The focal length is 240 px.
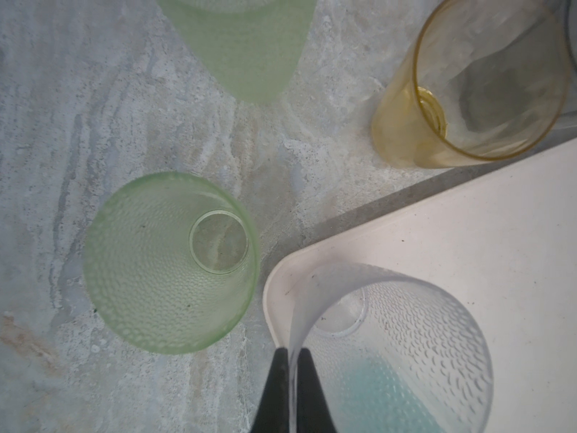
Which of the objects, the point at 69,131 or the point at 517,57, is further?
the point at 69,131

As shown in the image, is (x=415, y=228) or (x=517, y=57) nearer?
(x=517, y=57)

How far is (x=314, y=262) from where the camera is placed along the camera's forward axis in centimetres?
18.3

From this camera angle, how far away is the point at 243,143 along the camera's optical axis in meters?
0.184

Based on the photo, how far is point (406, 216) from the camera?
183mm

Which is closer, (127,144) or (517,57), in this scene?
(517,57)

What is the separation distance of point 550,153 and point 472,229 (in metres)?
0.079

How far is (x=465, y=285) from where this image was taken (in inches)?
7.30

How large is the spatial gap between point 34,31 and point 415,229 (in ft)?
1.008

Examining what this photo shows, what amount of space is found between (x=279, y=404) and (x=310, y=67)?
194 millimetres

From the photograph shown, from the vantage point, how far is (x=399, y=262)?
0.604ft

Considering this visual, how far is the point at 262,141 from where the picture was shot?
7.26 inches

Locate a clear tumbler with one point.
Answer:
(423, 338)

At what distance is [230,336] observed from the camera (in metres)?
0.187

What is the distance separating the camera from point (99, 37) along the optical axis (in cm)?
18.1

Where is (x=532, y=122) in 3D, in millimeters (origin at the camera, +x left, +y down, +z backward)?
(-120, -43, -116)

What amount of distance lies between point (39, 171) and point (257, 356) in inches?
8.05

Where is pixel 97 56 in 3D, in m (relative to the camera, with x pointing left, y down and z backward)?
(0.137, -0.108, -0.182)
